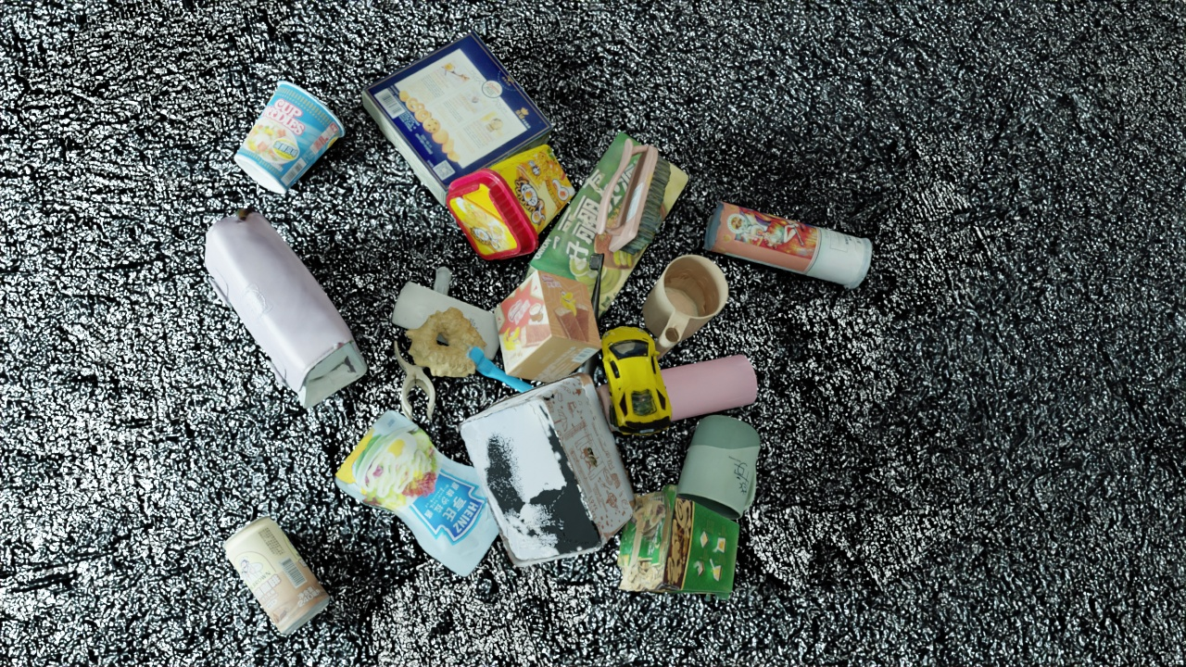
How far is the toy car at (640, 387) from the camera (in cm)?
99.9
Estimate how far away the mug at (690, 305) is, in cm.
107.0
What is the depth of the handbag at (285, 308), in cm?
94.9
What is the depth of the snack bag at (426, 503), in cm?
97.2
